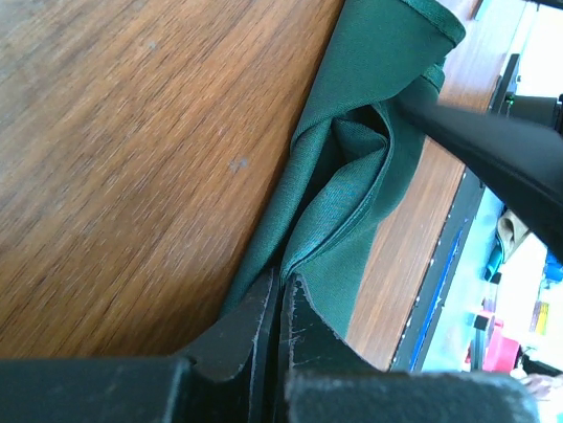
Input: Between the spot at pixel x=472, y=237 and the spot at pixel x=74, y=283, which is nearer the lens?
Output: spot at pixel x=74, y=283
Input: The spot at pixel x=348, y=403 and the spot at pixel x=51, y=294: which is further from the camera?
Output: spot at pixel x=51, y=294
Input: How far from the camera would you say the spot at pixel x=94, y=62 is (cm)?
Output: 8.5
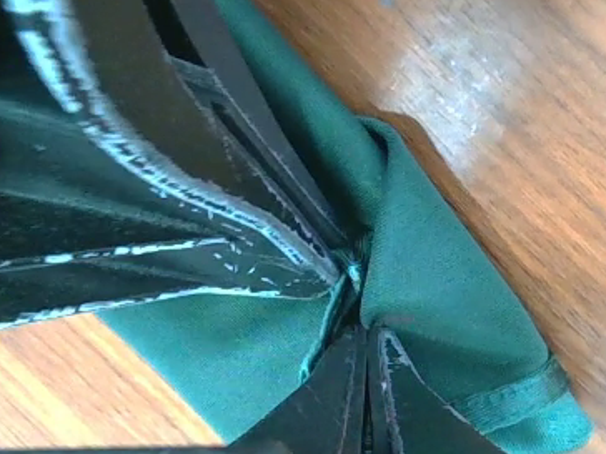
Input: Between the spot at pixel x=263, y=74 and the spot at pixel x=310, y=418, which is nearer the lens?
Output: spot at pixel x=310, y=418
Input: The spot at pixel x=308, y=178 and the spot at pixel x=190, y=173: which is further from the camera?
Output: spot at pixel x=308, y=178
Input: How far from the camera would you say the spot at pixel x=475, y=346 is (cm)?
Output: 13.5
